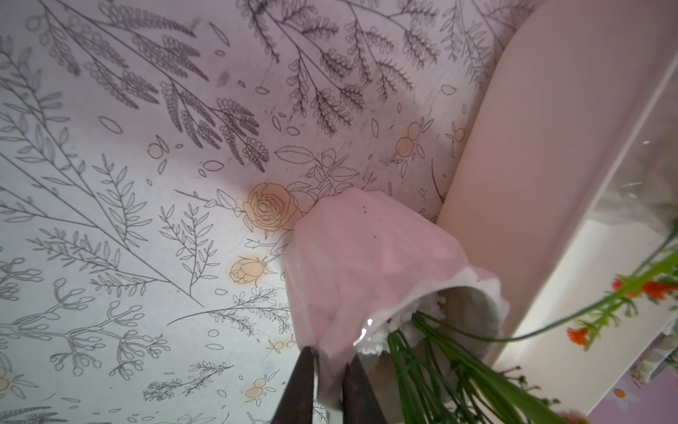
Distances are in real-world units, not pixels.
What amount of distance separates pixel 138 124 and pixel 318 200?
0.285 feet

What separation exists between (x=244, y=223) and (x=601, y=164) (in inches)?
6.16

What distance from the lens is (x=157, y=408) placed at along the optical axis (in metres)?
0.159

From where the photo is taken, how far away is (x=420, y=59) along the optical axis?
12.6 centimetres

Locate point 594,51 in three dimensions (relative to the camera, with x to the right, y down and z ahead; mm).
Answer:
(105, -63, 94)

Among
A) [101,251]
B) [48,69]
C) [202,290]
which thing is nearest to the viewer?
[48,69]

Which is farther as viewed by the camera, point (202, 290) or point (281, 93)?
point (202, 290)

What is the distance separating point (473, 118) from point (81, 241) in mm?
221

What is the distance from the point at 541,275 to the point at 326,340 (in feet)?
0.326

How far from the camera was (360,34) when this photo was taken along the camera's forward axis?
112 mm

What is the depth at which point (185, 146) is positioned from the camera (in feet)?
0.351

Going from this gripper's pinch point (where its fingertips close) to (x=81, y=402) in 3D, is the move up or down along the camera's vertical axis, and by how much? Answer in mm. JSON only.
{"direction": "down", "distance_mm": 50}

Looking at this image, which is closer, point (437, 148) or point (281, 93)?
point (281, 93)

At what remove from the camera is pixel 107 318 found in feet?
0.410

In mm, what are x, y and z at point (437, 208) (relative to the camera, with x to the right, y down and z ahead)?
(77, -7, 172)

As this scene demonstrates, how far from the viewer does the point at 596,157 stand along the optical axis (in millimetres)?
91

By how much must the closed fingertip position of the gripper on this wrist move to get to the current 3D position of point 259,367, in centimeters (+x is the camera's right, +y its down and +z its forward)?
(-5.3, 5.1, 7.9)

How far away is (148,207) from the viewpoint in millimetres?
111

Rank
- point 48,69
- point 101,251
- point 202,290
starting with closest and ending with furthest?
point 48,69, point 101,251, point 202,290

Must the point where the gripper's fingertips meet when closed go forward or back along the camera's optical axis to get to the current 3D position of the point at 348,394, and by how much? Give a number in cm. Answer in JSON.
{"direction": "back", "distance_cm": 2.5}

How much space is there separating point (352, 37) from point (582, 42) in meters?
0.096

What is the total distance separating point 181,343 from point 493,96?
0.230 m

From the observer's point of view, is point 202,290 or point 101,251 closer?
point 101,251

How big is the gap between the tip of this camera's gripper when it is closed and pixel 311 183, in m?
0.080

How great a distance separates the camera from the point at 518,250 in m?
0.114

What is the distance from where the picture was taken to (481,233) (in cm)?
13.3

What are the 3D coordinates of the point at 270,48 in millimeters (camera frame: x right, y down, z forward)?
(-26, -70, 103)
